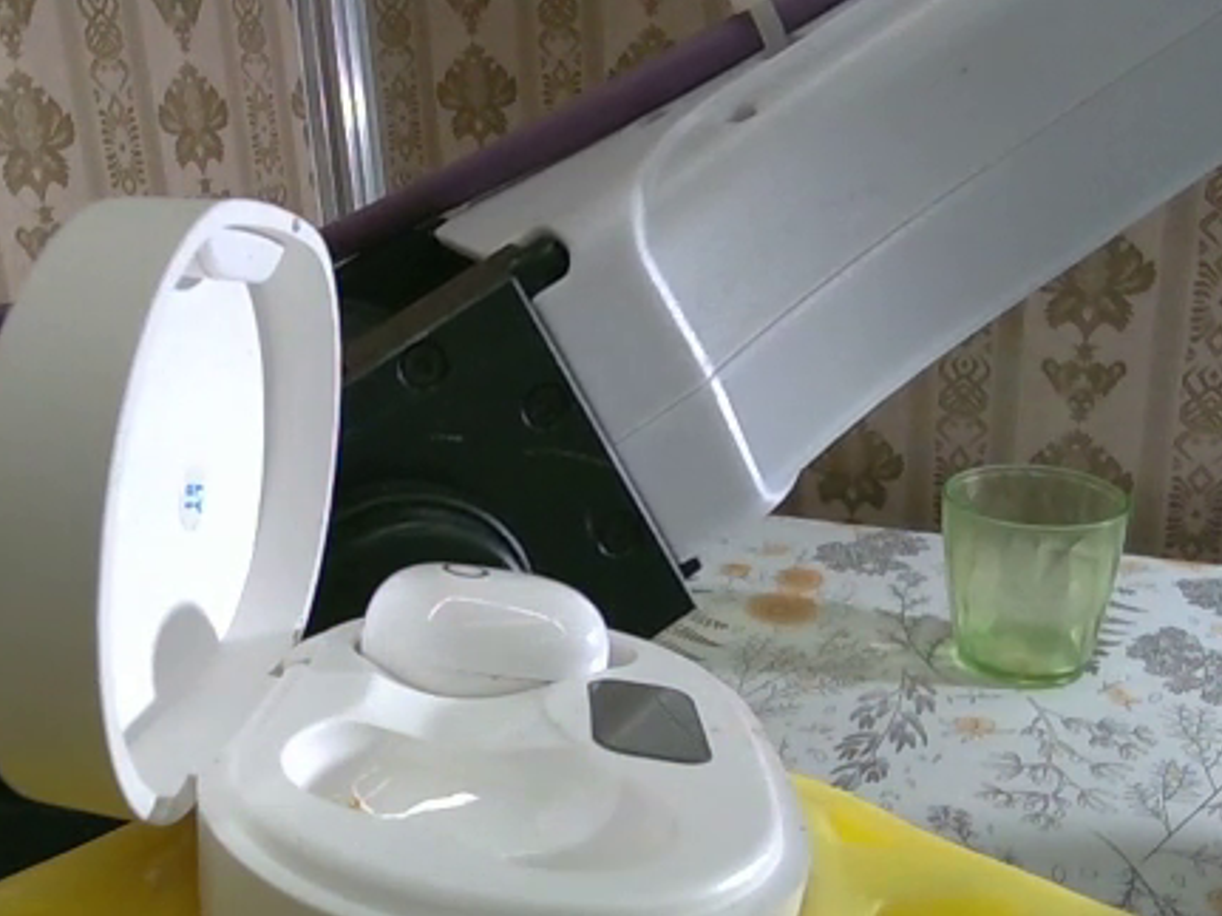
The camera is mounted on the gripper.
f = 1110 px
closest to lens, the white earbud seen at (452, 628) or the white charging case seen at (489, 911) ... the white charging case
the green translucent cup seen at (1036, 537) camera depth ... 50.1 cm
